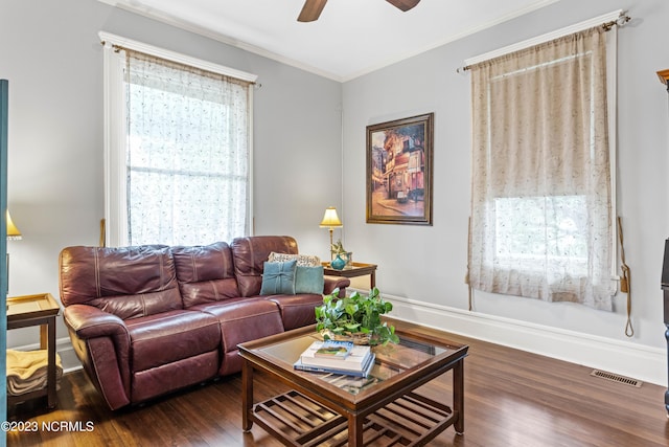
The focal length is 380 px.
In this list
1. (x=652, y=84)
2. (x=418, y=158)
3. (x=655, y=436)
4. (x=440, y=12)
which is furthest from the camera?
(x=418, y=158)

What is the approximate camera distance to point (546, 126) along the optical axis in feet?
10.4

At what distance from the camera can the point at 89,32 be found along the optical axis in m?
3.06

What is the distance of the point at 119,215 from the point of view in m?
3.19

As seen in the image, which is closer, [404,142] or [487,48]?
[487,48]

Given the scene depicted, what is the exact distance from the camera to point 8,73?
2.72m

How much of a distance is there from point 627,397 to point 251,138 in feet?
12.4

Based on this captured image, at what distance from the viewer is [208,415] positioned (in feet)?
7.52

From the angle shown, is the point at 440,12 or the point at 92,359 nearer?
the point at 92,359

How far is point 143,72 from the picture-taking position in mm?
3314

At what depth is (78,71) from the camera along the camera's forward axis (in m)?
3.02

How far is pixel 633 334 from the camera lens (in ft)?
9.29

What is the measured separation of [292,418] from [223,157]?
2559 mm

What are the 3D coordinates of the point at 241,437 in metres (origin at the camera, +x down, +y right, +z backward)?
(1.15, -0.50, -2.06)

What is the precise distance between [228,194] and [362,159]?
1.79m

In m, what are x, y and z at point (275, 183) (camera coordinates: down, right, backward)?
(-0.45, -0.67, -4.35)

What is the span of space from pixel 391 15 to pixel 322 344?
9.72ft

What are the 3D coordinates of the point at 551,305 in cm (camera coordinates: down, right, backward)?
(69, 184, -325)

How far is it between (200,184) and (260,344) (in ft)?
6.73

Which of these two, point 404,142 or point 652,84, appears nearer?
point 652,84

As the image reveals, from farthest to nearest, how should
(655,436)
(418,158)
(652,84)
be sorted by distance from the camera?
(418,158) > (652,84) > (655,436)

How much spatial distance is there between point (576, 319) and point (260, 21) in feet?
12.3

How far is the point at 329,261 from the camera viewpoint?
16.1ft
